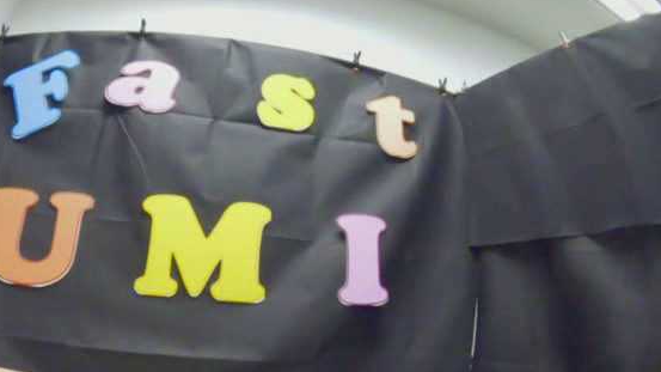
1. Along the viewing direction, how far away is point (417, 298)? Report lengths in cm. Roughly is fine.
Approximately 114 centimetres.
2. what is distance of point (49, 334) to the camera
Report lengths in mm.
About 733 millimetres.
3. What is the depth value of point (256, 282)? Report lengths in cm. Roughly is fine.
About 100 centimetres.
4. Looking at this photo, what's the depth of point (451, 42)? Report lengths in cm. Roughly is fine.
185 centimetres from the camera.
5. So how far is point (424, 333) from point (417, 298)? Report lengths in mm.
Looks like 127 millimetres.
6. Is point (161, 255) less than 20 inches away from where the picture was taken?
no
